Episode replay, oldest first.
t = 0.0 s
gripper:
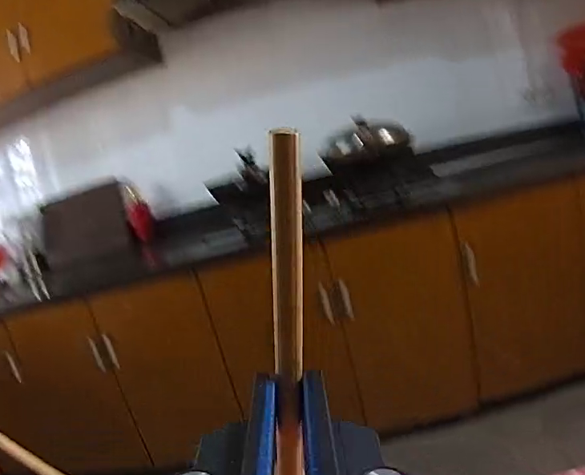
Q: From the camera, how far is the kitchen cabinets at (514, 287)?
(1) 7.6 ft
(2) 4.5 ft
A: 2
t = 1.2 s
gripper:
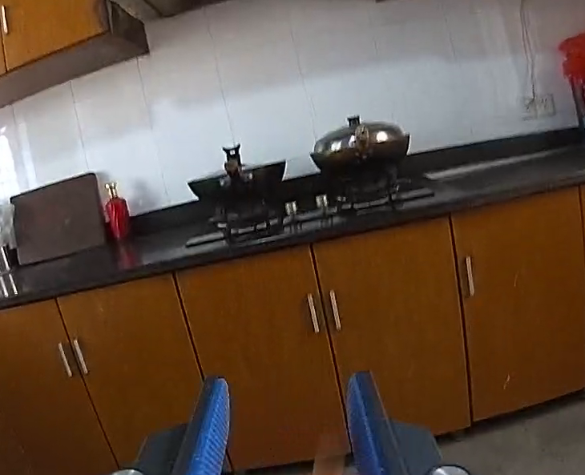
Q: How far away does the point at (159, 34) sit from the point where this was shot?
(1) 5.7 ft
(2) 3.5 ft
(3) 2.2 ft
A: 1
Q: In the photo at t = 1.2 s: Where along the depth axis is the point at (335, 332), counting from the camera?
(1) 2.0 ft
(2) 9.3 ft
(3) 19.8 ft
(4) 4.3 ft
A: 4
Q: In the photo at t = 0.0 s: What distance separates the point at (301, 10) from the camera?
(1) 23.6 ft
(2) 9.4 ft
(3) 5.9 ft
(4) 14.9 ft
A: 3
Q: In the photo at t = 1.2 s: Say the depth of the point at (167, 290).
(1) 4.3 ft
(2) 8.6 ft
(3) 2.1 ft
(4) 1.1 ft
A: 1
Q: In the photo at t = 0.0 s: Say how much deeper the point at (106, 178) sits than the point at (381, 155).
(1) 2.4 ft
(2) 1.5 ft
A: 2
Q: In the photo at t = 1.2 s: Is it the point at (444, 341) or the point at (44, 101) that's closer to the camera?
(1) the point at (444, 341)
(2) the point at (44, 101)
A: 1
